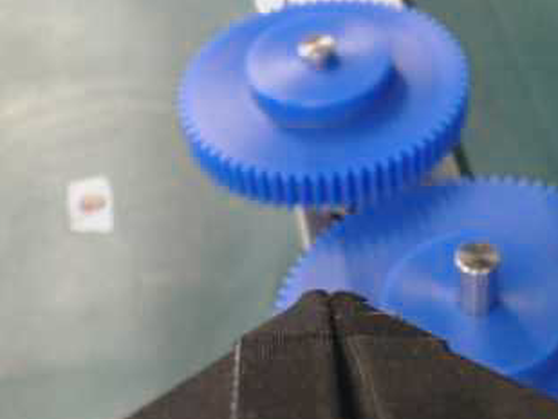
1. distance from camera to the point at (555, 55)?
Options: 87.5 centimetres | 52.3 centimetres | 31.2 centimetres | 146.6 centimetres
52.3 centimetres
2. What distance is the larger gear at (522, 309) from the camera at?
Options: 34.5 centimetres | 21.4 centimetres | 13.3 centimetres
34.5 centimetres
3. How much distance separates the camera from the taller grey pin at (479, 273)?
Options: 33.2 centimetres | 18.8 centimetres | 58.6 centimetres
33.2 centimetres
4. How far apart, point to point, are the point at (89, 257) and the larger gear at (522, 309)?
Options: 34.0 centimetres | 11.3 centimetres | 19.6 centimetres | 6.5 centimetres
19.6 centimetres
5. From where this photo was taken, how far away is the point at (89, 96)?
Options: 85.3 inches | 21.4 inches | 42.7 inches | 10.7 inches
21.4 inches
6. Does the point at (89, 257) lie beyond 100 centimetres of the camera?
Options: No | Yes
No
